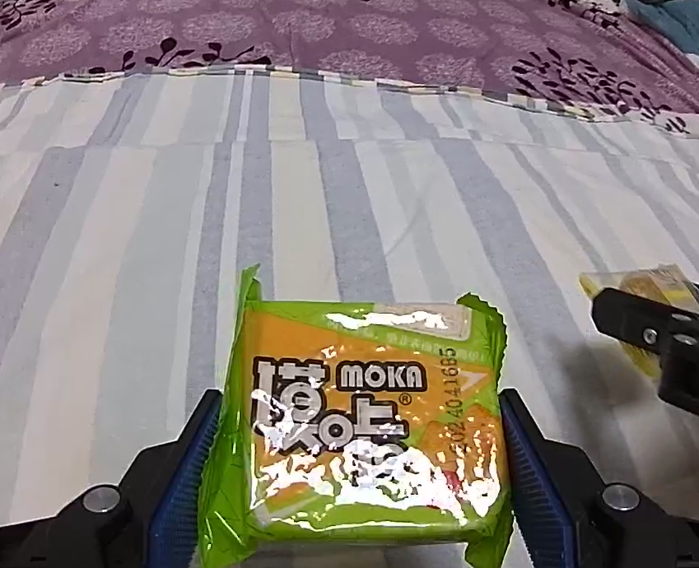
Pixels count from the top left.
The depth gap between the glossy green-and-orange snack packet @ (363,433) and the farther surface at (22,491) is 52 millimeters.
Measured point to point, the striped sheet @ (34,309) and the glossy green-and-orange snack packet @ (363,433) are 190 millimeters apart.
The surface at (160,384) is at a depth of 196 millimeters.
From the lens, the striped sheet @ (34,309) is about 211 millimeters away.
Checking the surface at (2,376) against the surface at (577,246), the one with less depth is the surface at (2,376).
Seen from the camera, the surface at (257,536) lies at a depth of 89 millimeters.
Measured from the camera, the surface at (160,396) is 193 millimeters away.
